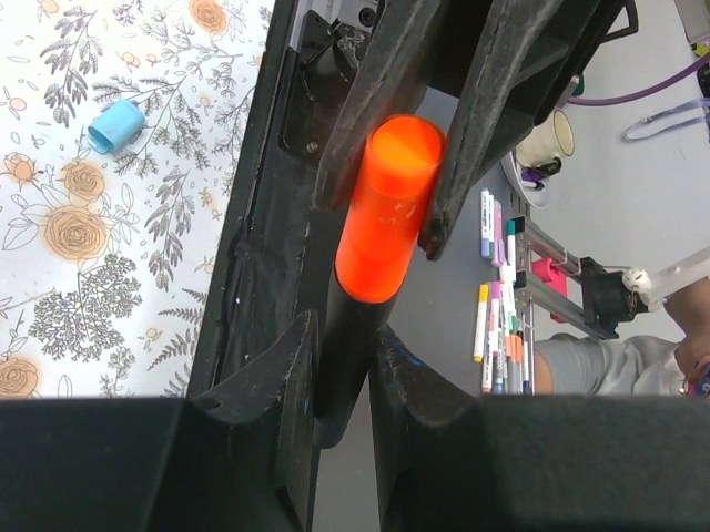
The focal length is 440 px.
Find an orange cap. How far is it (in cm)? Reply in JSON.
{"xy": [403, 155], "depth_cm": 8.2}
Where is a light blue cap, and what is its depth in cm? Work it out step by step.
Location: (112, 130)
Edges: (94, 148), (136, 106)
Apparent size = √((136 - 94)² + (148 - 106)²) = 59 px
Physical size ≈ 4.5 cm
Depth = focal length · physical size / apparent size = 440 · 4.5 / 59 = 33.6 cm
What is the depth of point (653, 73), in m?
2.229
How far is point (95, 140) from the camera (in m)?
0.332
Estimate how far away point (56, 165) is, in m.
0.312
